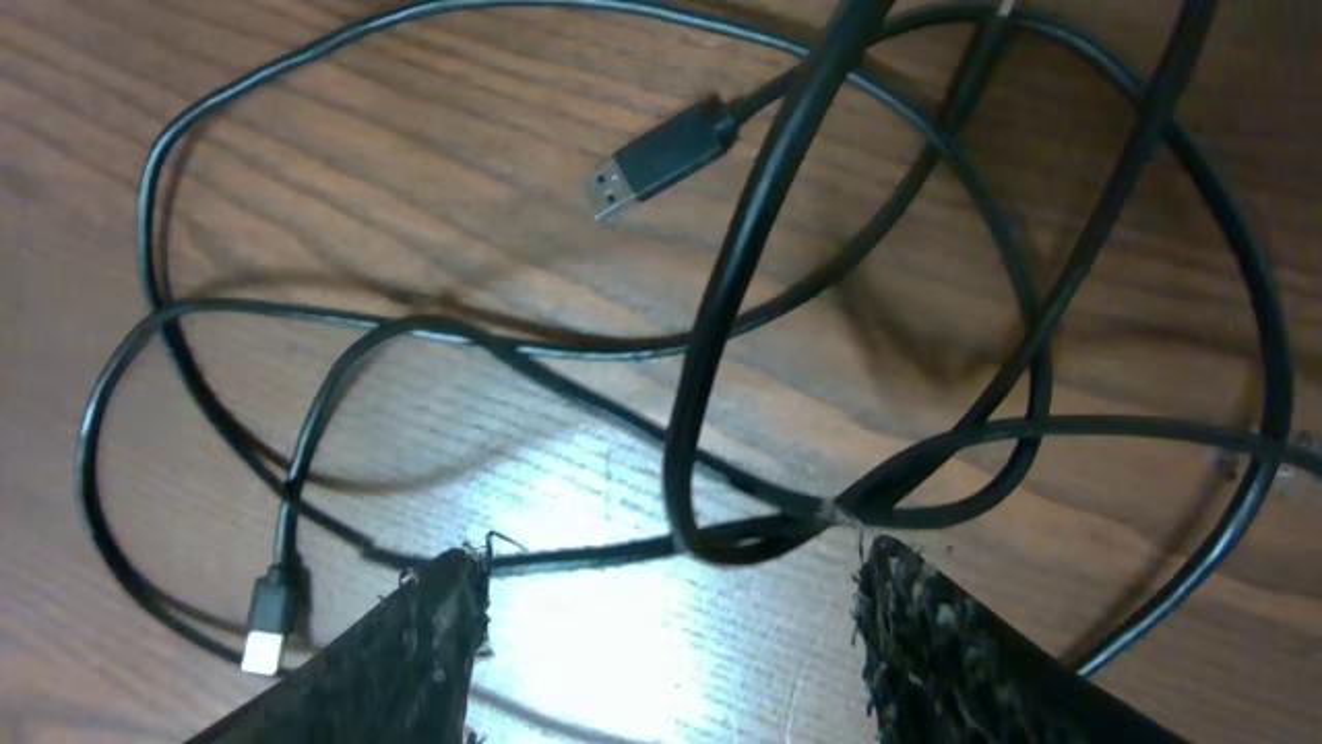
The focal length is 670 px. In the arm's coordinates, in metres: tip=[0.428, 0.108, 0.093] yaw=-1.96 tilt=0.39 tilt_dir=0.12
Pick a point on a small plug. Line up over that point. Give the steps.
Small plug: at (277, 590)
Where the gripper would land: (725, 459)
Offset right in the image ≈ -0.152 m
Offset up in the image ≈ -0.053 m
Image right, in the arm's axes = (cos(yaw), sin(yaw)) = (cos(-1.96), sin(-1.96)) = (-0.379, -0.925)
Image up, in the arm's axes = (-sin(yaw), cos(yaw)) = (0.925, -0.379)
Move = offset right * image right + offset up * image up = -0.152 * (-0.379, -0.925) + (-0.053) * (0.925, -0.379) = (0.009, 0.161) m
Goal = tip + move = (0.428, 0.108) + (0.009, 0.161) = (0.437, 0.269) m
Length of the move = sqrt(0.009^2 + 0.161^2) = 0.161 m
Lined up already (within 0.02 m)? 0.161 >= 0.02, so no
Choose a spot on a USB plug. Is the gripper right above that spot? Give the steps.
USB plug: at (690, 137)
Where the gripper would land: (725, 459)
Offset right in the image ≈ -0.010 m
Offset up in the image ≈ 0.089 m
Image right, in the arm's axes = (cos(yaw), sin(yaw)) = (cos(-1.96), sin(-1.96)) = (-0.379, -0.925)
Image up, in the arm's axes = (-sin(yaw), cos(yaw)) = (0.925, -0.379)
Move = offset right * image right + offset up * image up = -0.010 * (-0.379, -0.925) + 0.089 * (0.925, -0.379) = (0.086, -0.024) m
Goal = tip + move = (0.428, 0.108) + (0.086, -0.024) = (0.514, 0.084) m
Length of the move = sqrt(0.086^2 + (-0.024)^2) = 0.089 m
Lined up (within 0.02 m)? 0.089 >= 0.02, so no
